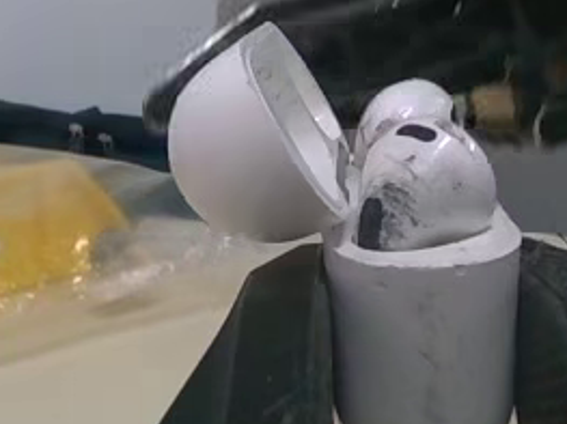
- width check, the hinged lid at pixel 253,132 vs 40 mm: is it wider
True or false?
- false
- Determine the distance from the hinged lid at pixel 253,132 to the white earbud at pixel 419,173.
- 17 mm
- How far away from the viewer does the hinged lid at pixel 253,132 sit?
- 86 mm
